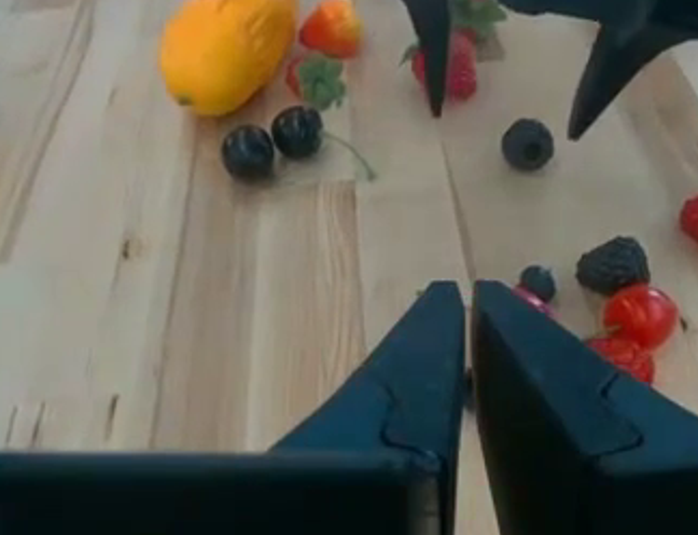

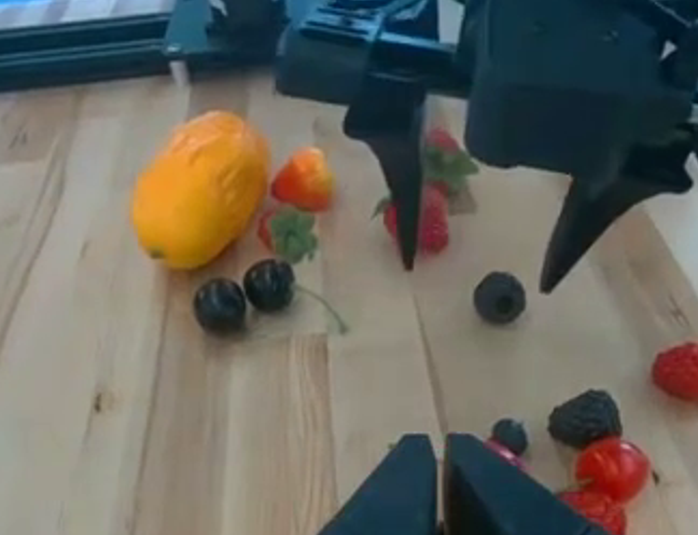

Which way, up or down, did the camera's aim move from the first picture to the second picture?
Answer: Up.
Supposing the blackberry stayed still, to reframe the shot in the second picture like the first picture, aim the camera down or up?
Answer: Down.
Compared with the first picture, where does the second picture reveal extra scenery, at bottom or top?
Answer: Top.
